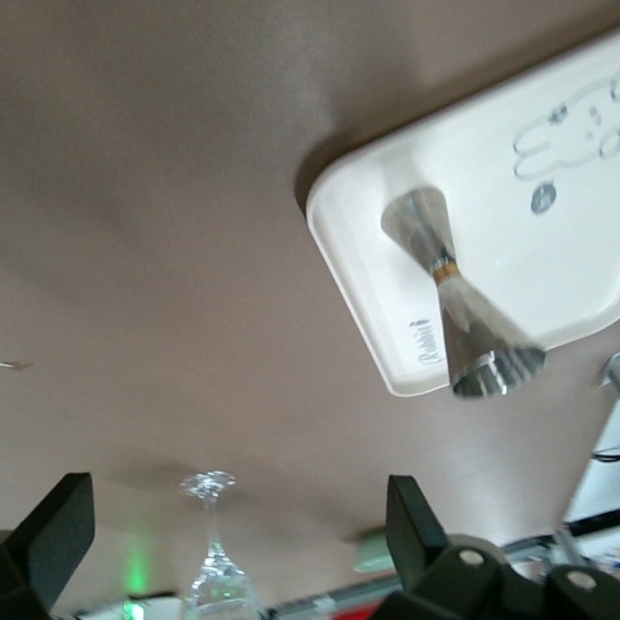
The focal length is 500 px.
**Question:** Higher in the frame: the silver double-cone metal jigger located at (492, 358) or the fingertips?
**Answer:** The silver double-cone metal jigger located at (492, 358).

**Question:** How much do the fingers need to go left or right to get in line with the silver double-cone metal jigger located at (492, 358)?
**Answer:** 4 in to the right.

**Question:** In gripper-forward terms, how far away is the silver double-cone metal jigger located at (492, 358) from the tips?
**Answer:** Around 3 in.

